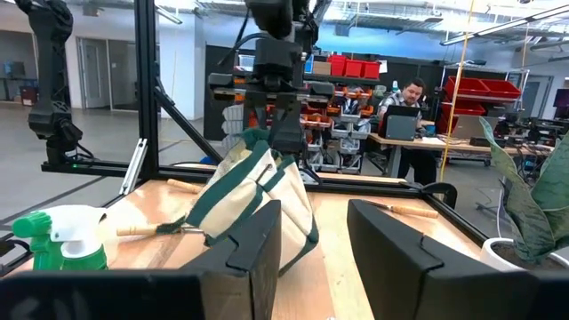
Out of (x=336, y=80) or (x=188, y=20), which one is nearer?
(x=336, y=80)

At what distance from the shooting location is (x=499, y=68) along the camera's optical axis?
4.893 m

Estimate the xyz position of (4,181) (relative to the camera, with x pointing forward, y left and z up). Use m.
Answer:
(2.788, 2.750, -0.201)

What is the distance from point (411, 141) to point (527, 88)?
4160mm

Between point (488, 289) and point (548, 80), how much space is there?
649.3 centimetres

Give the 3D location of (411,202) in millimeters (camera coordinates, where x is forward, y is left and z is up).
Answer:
(725, -317, -104)

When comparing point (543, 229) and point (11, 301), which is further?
point (543, 229)

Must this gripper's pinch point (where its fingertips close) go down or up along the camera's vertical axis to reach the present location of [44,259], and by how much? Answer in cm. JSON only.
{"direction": "down", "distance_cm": 4.9}

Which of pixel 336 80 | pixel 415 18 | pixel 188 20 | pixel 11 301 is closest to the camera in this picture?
pixel 11 301

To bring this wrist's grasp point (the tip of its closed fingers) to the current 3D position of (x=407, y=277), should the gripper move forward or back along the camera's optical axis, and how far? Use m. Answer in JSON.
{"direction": "back", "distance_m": 0.046}

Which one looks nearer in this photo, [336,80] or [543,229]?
[543,229]

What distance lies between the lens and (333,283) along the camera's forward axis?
1.310 feet

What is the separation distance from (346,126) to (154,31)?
181.2cm

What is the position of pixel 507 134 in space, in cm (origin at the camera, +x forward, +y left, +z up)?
(278.7, -216.8, 26.0)

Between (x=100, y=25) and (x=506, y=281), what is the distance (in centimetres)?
628.3

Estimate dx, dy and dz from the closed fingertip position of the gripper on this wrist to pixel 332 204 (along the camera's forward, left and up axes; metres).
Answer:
(0.571, -0.099, -0.085)

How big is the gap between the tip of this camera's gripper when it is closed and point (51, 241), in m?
0.196

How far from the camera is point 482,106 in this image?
4284 millimetres

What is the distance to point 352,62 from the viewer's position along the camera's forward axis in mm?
2255

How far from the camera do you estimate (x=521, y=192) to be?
0.331 m

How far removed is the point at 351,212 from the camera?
0.327ft

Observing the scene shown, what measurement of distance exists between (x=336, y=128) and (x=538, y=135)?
2.294 metres

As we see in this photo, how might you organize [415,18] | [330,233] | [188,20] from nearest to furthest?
1. [330,233]
2. [415,18]
3. [188,20]

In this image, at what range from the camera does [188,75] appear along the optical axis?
527.3 cm

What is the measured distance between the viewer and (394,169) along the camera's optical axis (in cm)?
255.3

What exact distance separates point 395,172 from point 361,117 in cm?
64.5

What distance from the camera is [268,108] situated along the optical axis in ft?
1.393
